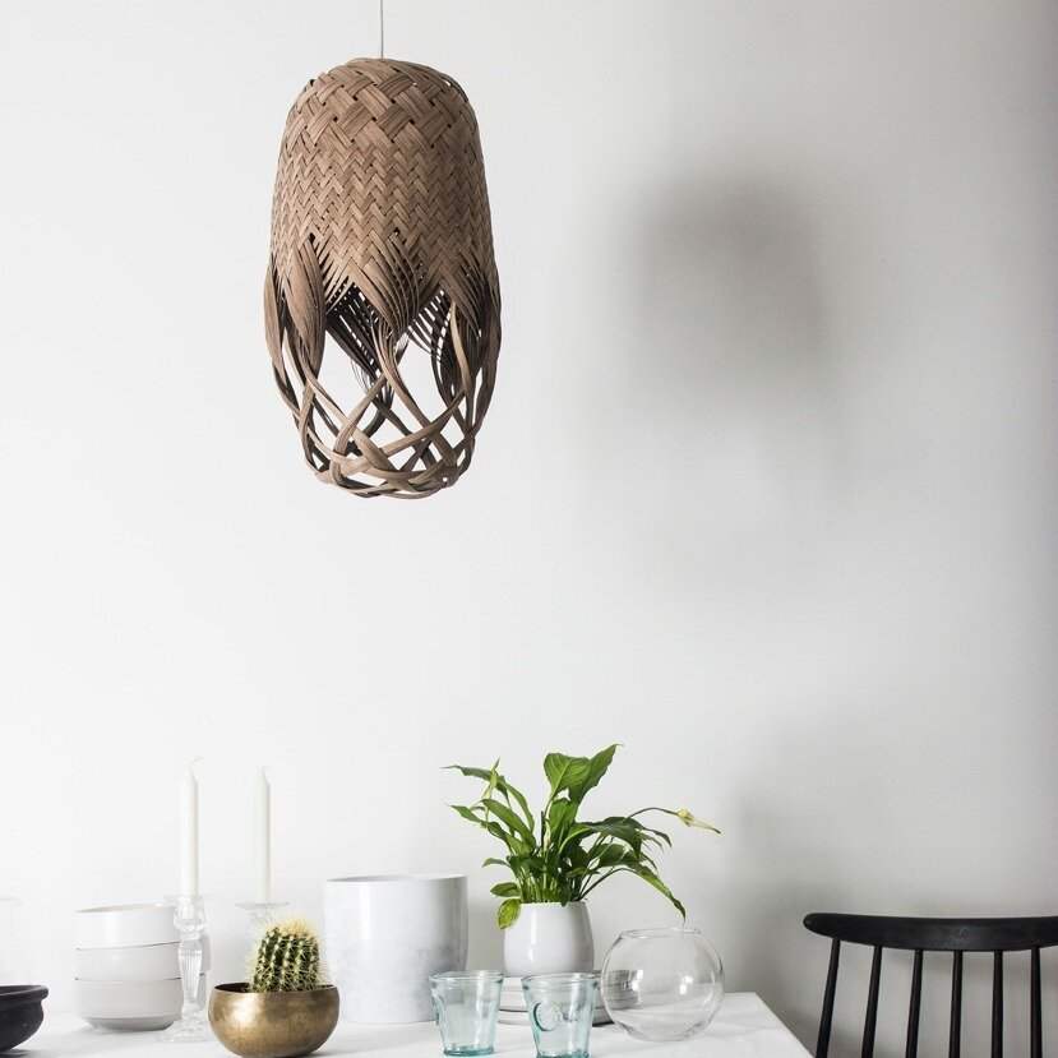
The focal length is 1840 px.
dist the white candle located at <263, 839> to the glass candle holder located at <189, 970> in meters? 0.20 metres
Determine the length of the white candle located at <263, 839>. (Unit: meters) 0.18 metres
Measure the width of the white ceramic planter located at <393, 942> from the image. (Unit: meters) 0.20 metres
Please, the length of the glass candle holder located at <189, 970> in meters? 0.19 metres
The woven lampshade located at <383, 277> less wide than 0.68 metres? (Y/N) Y
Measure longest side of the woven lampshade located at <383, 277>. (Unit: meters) 0.53 metres
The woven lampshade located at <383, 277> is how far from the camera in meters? 2.20 metres
